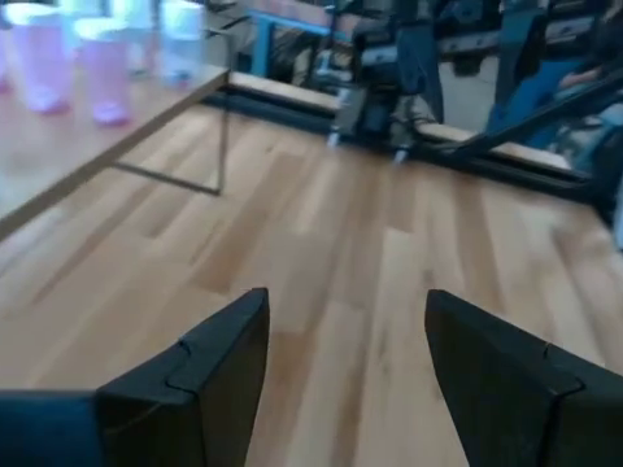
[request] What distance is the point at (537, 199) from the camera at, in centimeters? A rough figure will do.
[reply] 62 cm or so.
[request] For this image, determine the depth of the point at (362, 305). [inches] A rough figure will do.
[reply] I'd estimate 15 in.
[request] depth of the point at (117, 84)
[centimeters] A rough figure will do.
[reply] 27 cm from the camera.
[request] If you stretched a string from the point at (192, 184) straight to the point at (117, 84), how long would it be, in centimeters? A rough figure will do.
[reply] 23 cm or so.
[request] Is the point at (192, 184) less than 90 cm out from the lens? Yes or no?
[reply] Yes
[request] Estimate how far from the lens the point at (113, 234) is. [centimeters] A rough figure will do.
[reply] 41 cm, roughly.
